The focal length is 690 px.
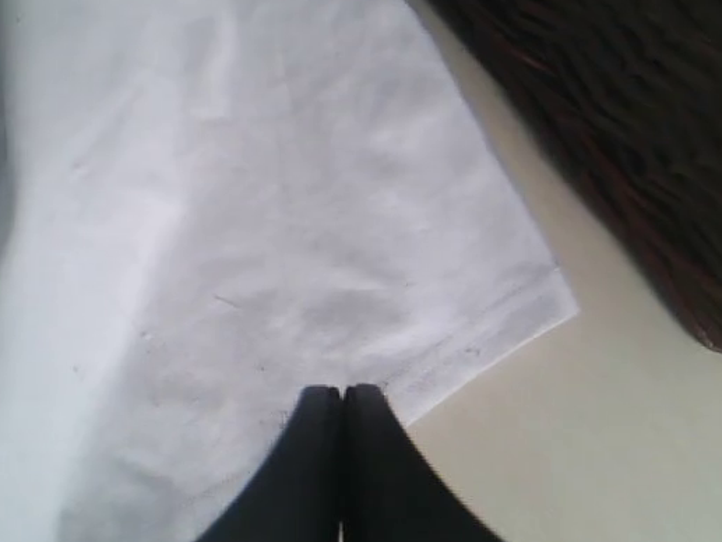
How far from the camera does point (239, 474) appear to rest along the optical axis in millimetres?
280

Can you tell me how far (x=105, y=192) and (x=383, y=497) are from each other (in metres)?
0.238

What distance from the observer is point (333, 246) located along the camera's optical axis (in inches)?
11.48

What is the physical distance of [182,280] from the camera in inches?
11.21

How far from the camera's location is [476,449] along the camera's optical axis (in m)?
0.290

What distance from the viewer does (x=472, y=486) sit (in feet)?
0.948

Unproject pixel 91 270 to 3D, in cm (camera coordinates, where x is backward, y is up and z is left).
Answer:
(-28.1, 0.0, 11.1)

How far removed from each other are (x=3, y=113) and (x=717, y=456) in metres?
0.332

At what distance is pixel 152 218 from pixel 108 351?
0.187 ft

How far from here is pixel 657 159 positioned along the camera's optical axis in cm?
24.6

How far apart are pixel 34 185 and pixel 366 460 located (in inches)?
9.49

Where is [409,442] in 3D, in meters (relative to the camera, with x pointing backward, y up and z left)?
(-0.097, -0.024, -0.007)

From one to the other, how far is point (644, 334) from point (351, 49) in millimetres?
177

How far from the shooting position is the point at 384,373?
28.9 cm

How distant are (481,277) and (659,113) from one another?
0.099 m

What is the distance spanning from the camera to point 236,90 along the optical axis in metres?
0.295

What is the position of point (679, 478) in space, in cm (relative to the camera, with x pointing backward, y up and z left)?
(-29.8, -8.6, -13.2)

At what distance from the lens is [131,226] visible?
0.284 m
